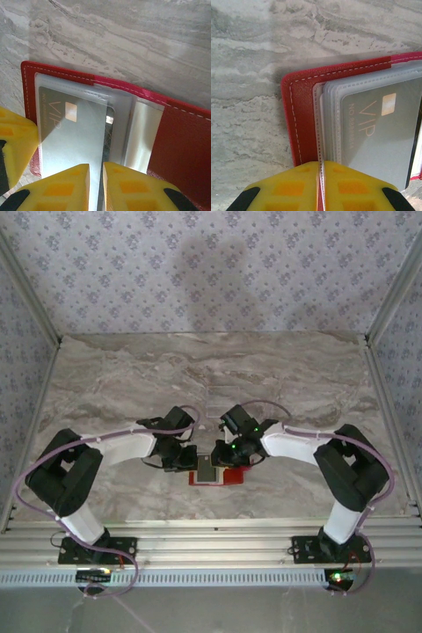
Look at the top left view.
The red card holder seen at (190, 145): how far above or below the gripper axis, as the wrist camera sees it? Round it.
up by 2 centimeters

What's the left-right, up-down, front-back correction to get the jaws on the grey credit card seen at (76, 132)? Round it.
left by 1 centimeter, up by 1 centimeter, forward by 2 centimeters

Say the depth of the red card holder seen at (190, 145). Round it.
8 centimeters

